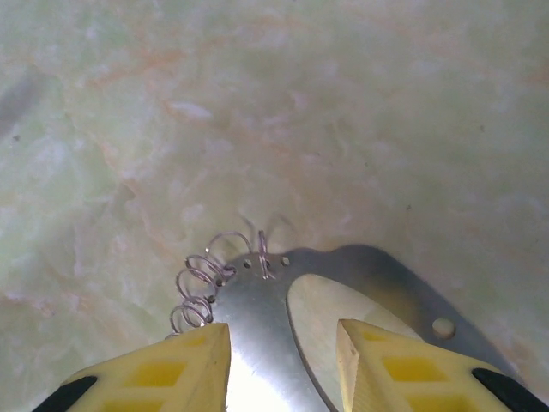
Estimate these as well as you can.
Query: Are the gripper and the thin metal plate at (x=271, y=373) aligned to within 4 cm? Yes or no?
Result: No
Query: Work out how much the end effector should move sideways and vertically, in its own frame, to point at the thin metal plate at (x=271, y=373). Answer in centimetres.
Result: left: 0.4; down: 6.9
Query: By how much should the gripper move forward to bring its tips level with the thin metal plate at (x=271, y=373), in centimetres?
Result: 4.3
